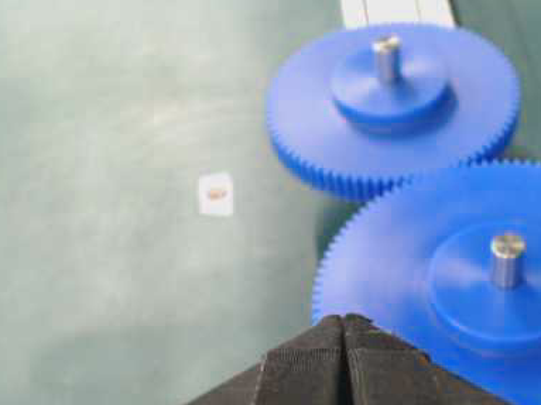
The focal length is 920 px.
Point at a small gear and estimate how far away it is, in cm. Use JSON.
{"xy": [376, 106], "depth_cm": 42.1}
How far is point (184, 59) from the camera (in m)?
0.56
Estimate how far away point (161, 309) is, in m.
0.44
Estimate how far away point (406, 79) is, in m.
0.43
